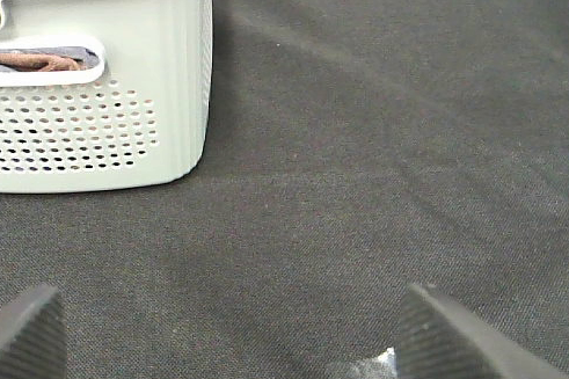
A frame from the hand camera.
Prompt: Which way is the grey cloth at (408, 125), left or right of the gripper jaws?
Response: right

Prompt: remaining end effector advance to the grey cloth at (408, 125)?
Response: approx. 0.395 meters

